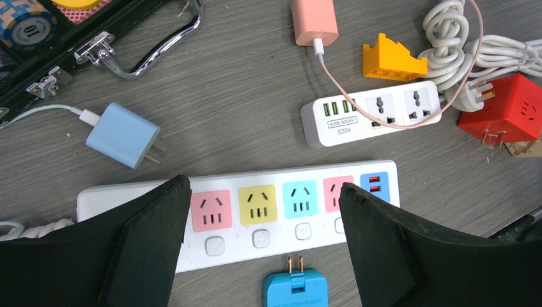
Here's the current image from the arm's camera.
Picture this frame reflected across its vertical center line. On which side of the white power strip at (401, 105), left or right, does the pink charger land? Right
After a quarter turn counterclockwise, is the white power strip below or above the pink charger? Above
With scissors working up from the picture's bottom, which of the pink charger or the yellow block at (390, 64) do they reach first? The yellow block
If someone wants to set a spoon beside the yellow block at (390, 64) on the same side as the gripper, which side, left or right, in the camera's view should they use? Left
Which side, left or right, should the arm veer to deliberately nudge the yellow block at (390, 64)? Right
